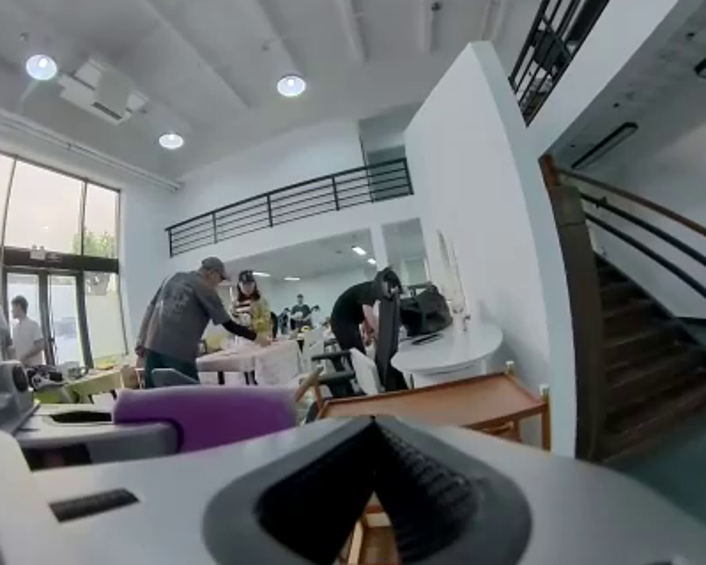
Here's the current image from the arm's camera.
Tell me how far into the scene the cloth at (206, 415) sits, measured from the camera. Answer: About 16 cm.
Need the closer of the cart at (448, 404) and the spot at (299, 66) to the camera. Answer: The cart at (448, 404).
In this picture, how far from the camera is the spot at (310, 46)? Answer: About 371 cm.
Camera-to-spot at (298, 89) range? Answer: About 384 cm.
